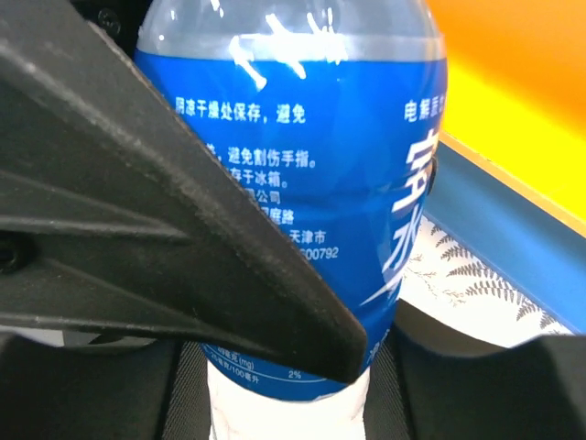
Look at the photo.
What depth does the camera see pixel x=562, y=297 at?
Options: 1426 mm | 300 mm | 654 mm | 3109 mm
300 mm
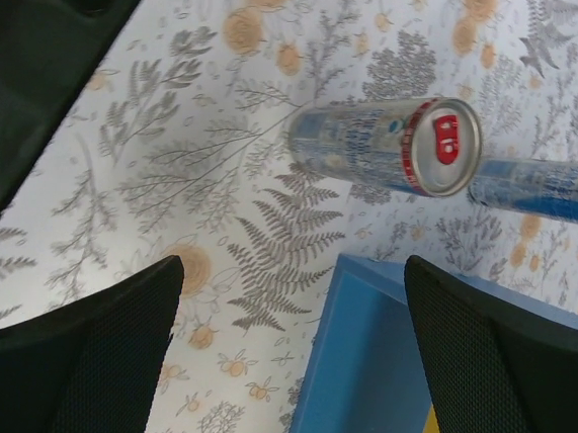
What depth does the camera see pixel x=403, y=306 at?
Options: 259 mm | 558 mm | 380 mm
380 mm
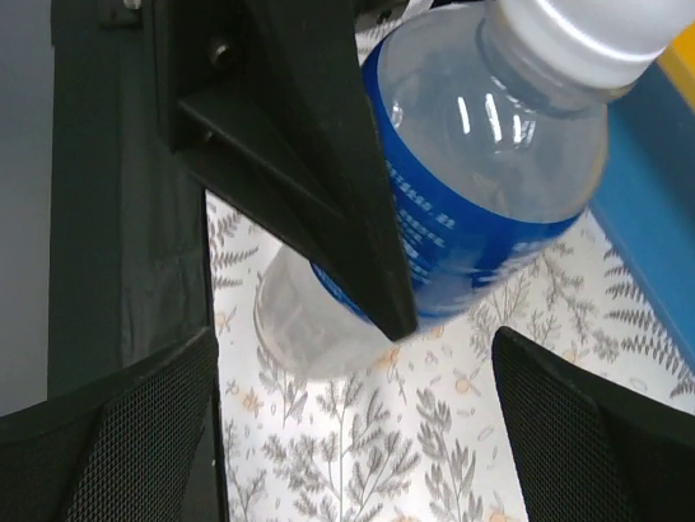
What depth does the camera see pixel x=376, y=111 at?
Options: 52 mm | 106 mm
106 mm
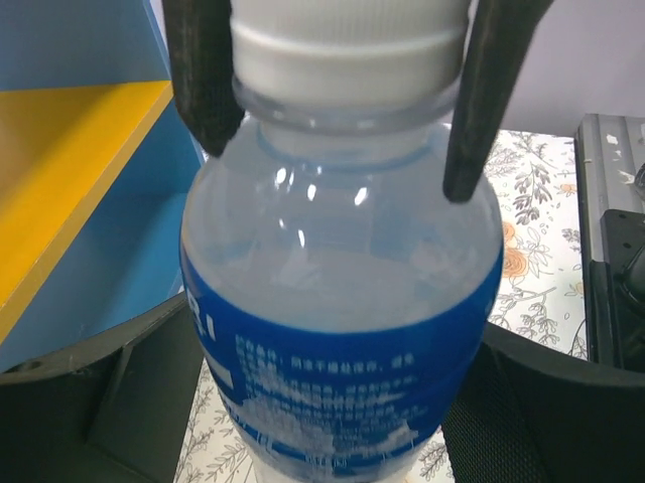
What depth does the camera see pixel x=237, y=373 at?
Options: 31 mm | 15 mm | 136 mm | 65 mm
65 mm
